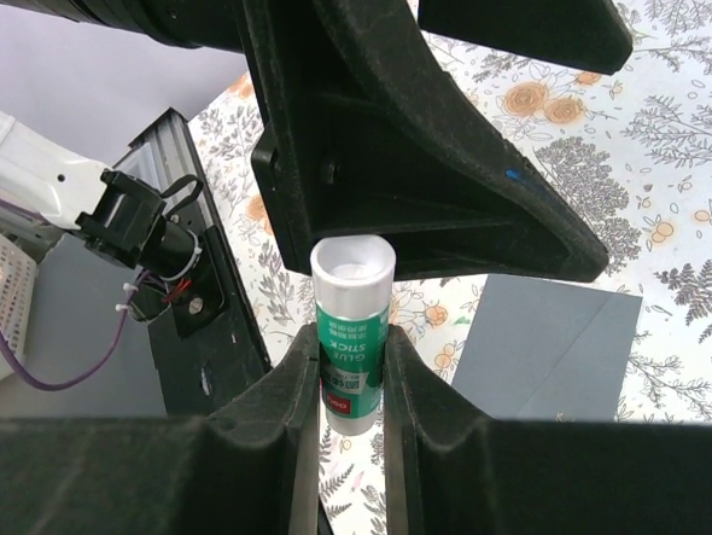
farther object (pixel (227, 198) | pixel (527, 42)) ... pixel (227, 198)
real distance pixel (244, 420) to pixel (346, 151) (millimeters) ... 65
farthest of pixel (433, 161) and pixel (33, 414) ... pixel (33, 414)
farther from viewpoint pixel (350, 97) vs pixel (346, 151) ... pixel (346, 151)
